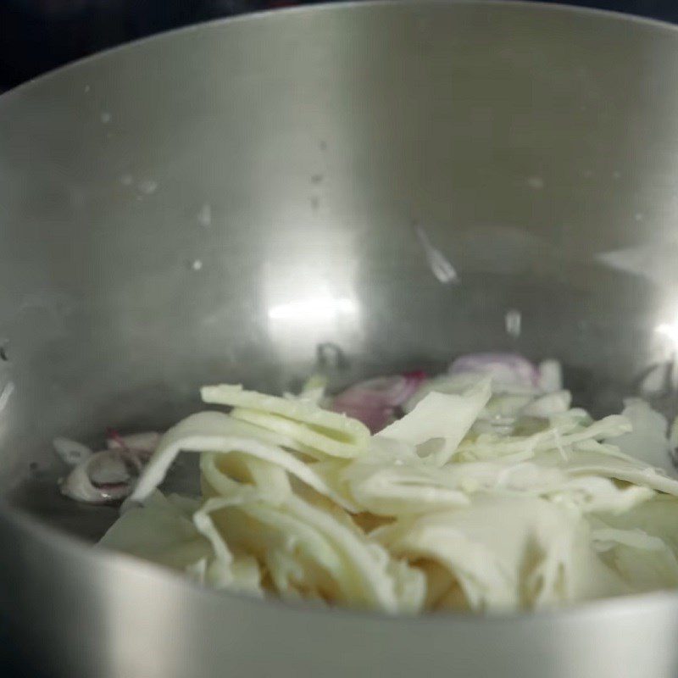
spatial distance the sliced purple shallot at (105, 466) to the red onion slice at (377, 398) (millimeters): 82
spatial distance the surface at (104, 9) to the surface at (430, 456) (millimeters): 186
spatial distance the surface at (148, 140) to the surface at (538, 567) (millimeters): 179
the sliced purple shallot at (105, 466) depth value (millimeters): 478
